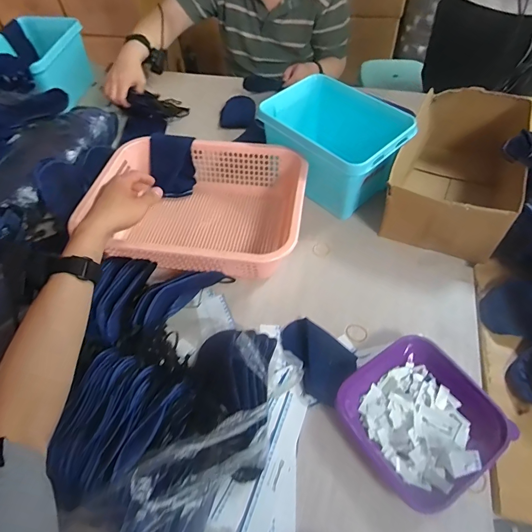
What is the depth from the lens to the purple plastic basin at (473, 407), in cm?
49.6
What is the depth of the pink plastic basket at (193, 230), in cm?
69.2
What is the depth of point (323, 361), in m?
0.55
